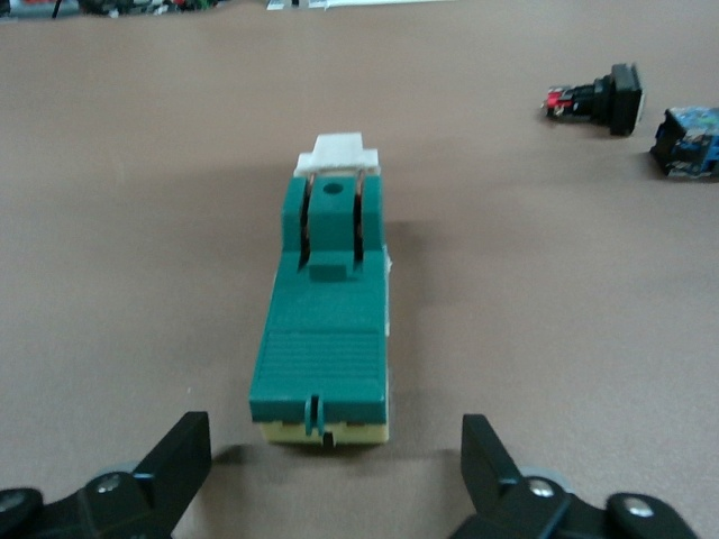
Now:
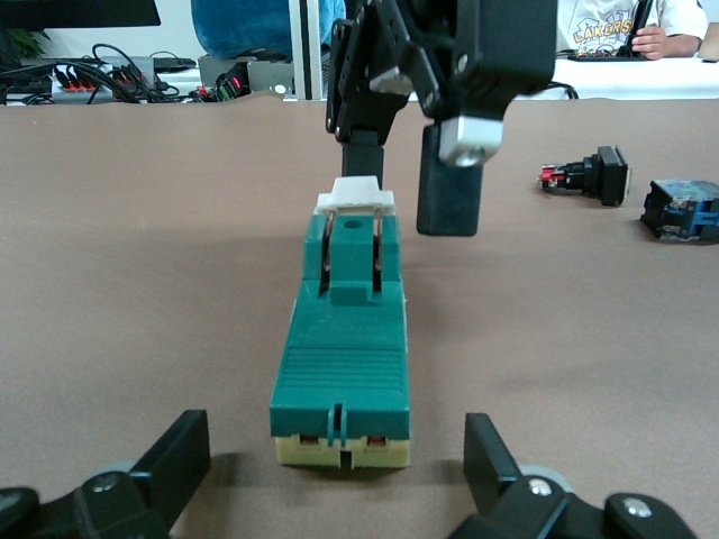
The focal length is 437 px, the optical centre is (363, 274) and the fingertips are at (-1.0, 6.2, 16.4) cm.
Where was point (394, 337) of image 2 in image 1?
[373, 318]
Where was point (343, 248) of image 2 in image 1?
[322, 218]
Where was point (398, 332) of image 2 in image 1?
[377, 313]
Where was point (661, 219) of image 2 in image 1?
[671, 154]
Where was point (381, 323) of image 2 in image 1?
[360, 302]
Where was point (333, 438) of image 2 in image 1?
[311, 427]
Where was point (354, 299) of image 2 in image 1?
[333, 275]
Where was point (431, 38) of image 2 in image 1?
out of view
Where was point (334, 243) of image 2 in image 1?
[313, 212]
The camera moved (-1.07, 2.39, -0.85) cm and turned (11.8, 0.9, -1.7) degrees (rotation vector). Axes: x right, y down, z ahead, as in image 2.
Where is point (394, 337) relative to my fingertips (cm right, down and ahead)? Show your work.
Match in image 1: (373, 318)
Lens distortion: small
With the camera's turn undone = (373, 318) rotated by (-11.8, -0.9, 1.7) degrees = (364, 412)
Disparity in y = 412 - 337 = 75 px
Pixels from centre = 412 - 274 = 138 px
Depth = (focal length · move down - pixels from centre · move ahead) / disparity = (437 · 2.39 - 138 · (-0.85)) / 75 = (1044.43 - (-117.3)) / 75 = 1161.73 / 75 = 15.5 cm
Right of the camera = (x - centre x) · depth / focal length = (394 - 363) · 15.5 / 437 = 1.1 cm
Down from the camera = (y - centre y) · depth / focal length = (337 - 274) · 15.5 / 437 = 2.2 cm
Offset = (right, down, depth) - fingertips = (1.1, 2.2, 15.5) - (-1.0, 6.2, 16.4) = (2.1, -4.0, -0.9) cm
Would the fingertips close on that exact spot? no
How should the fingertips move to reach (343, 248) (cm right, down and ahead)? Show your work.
Match in image 1: (322, 218)
Lens distortion: small
With the camera's turn undone = (322, 218) rotated by (-11.8, -0.9, 1.7) degrees = (316, 307)
Disparity in y = 307 - 248 = 59 px
Pixels from centre = 307 - 274 = 33 px
Depth = (focal length · move down - pixels from centre · move ahead) / disparity = (437 · 2.39 - 33 · (-0.85)) / 59 = (1044.43 - (-28.05)) / 59 = 1072.48 / 59 = 18.2 cm
Right of the camera = (x - centre x) · depth / focal length = (343 - 363) · 18.2 / 437 = -0.8 cm
Down from the camera = (y - centre y) · depth / focal length = (248 - 274) · 18.2 / 437 = -1.1 cm
Offset = (right, down, depth) - fingertips = (-0.8, -1.1, 18.2) - (-1.0, 6.2, 16.4) = (0.2, -7.3, 1.8) cm
Would the fingertips close on that exact spot? no
